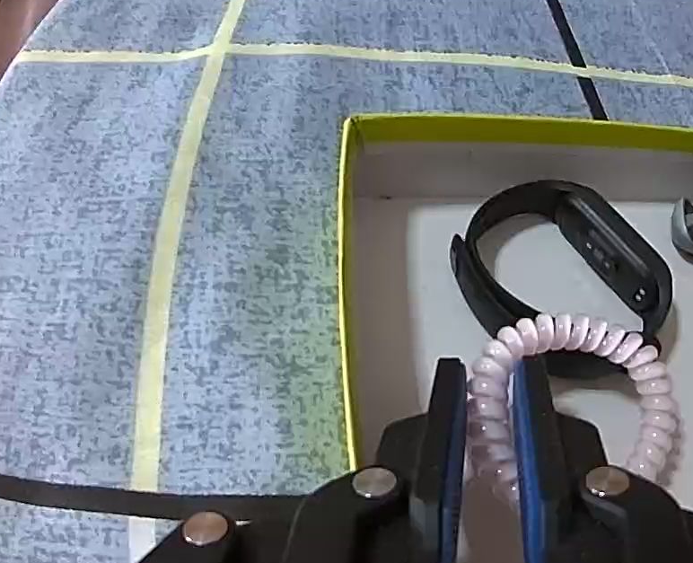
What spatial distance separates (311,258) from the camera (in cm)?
16.1

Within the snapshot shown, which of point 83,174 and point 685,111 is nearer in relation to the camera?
point 83,174

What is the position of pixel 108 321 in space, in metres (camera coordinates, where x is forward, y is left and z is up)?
(0.148, 0.069, -0.012)

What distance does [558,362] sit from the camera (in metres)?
0.135

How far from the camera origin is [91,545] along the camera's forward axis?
0.382 ft

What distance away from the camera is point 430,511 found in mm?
77

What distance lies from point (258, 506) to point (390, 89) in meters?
0.153

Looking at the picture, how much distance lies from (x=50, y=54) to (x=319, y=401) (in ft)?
0.628

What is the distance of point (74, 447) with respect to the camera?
0.129 metres

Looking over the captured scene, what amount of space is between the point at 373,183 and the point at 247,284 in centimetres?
4.8

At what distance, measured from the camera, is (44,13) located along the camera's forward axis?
0.445 metres

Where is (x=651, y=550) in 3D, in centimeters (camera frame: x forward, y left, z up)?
(5.8, -3.7, -3.7)

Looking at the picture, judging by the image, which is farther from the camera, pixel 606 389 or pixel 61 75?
pixel 61 75

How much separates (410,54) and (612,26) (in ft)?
0.375

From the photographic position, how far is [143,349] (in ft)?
0.474

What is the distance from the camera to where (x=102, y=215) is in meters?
0.166

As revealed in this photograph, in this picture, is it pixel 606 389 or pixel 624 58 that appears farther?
pixel 624 58

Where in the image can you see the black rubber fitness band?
(590, 250)
